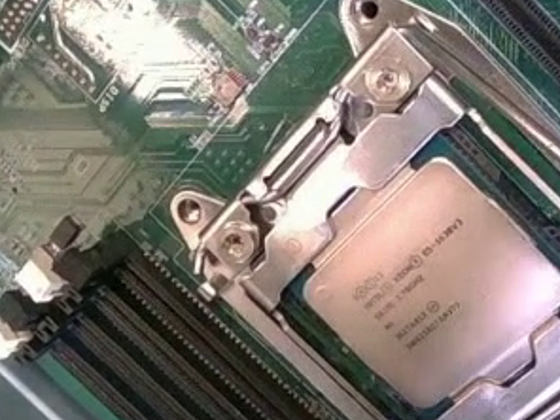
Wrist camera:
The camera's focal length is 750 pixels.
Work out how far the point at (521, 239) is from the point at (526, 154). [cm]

Around 1.6 cm.

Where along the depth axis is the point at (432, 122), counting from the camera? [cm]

Around 13.8 cm.

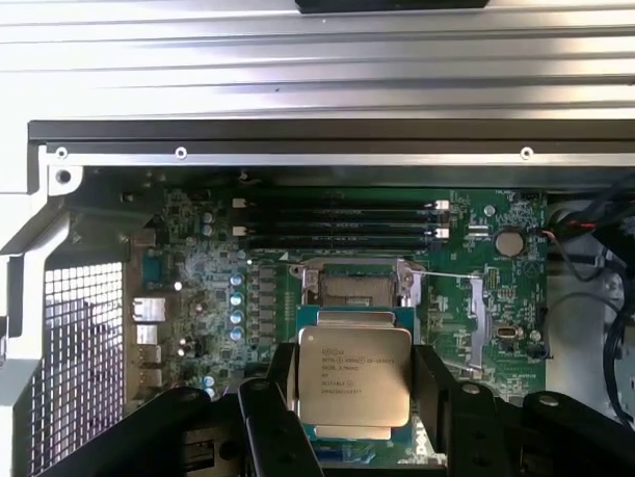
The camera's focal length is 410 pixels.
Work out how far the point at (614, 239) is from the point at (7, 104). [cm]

Around 50.7 cm.

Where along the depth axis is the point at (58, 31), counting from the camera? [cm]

Around 34.7 cm.

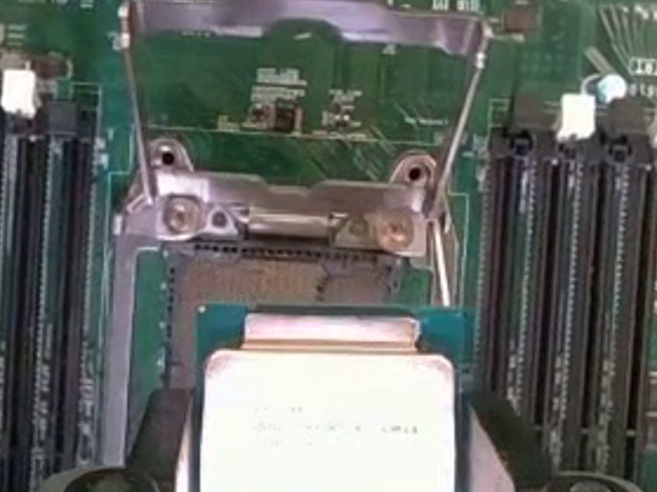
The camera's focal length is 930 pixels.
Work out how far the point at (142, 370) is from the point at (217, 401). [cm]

Around 6.6 cm.

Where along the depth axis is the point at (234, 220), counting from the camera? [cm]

Around 20.0 cm.

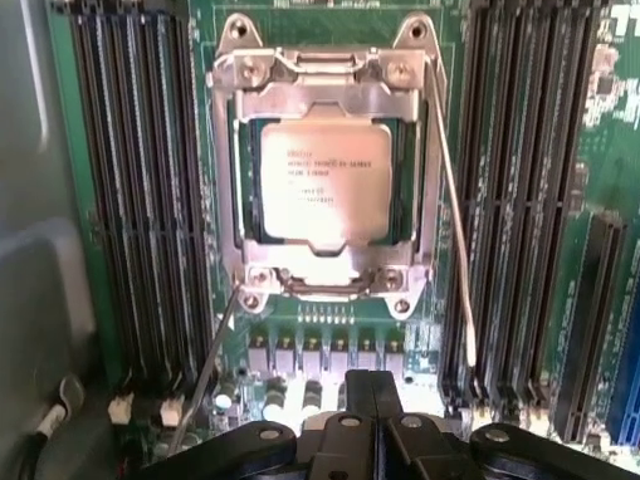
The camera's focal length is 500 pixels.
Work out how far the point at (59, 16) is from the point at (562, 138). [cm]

Around 16.4 cm.

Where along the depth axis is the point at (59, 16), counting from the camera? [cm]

Around 15.8 cm.

